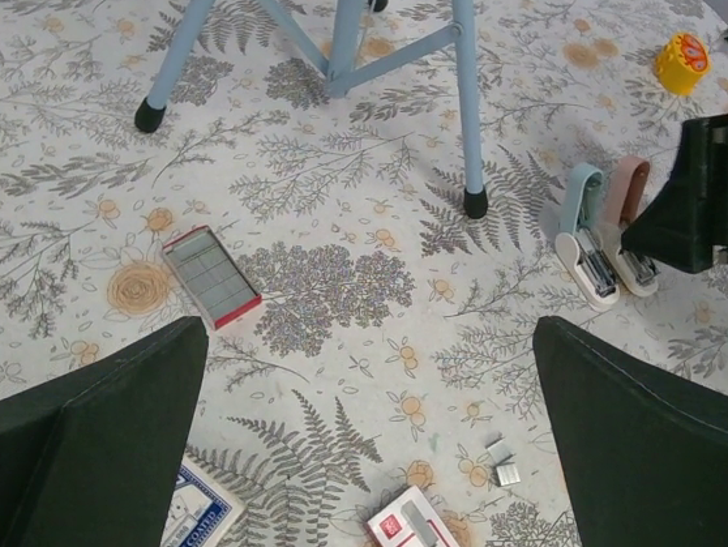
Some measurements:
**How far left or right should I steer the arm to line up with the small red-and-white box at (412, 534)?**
Right: 20 mm.

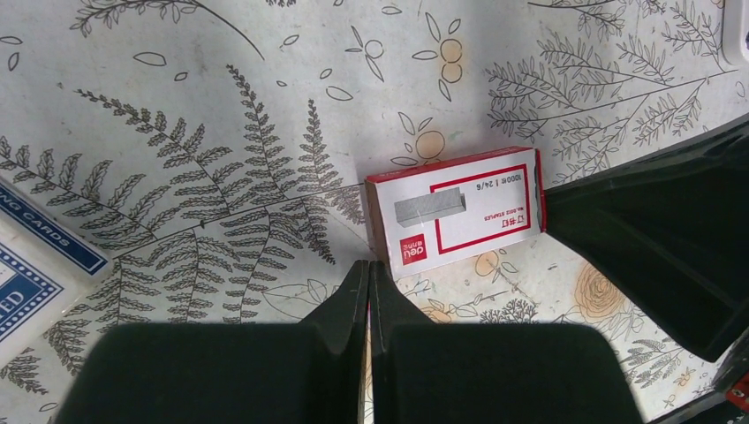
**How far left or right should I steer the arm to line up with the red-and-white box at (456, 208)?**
Right: 32 mm.

